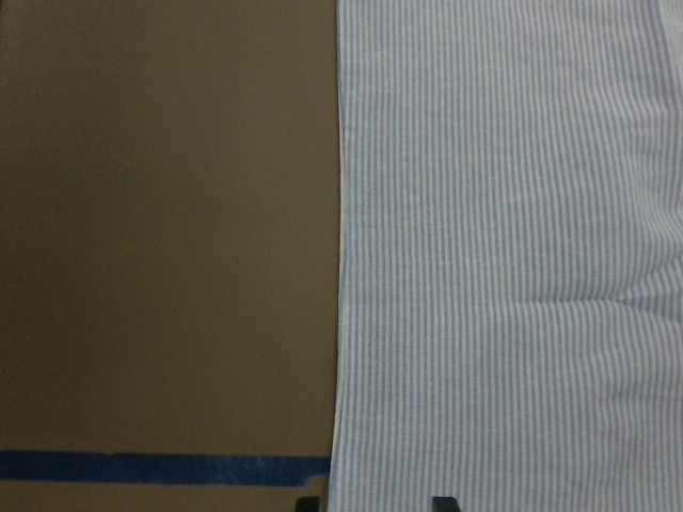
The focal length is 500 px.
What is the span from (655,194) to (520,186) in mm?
51

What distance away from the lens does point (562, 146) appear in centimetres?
18.7

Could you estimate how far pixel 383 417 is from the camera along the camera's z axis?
169 millimetres

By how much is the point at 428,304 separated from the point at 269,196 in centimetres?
7.0

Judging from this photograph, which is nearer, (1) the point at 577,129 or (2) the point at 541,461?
(2) the point at 541,461

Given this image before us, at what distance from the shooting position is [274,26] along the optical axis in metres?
0.198

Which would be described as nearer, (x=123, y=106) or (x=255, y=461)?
(x=255, y=461)

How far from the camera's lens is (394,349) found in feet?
0.570

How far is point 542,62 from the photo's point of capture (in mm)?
194

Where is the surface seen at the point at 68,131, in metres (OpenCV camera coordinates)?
(-0.104, -0.049, 0.189)

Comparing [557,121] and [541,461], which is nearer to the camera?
[541,461]

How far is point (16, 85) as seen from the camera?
19.3 centimetres

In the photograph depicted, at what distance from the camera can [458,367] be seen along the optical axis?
0.564 ft

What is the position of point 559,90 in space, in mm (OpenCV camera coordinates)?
(84, -65, 192)

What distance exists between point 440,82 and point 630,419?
0.139m

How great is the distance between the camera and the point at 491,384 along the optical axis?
17.0cm

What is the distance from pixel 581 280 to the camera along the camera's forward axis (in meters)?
0.177

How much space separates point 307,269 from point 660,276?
0.411 feet

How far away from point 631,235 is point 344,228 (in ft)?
0.337

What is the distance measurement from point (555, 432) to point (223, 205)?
14.1 centimetres

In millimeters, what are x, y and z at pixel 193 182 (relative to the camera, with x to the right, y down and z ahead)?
(-55, -28, 185)
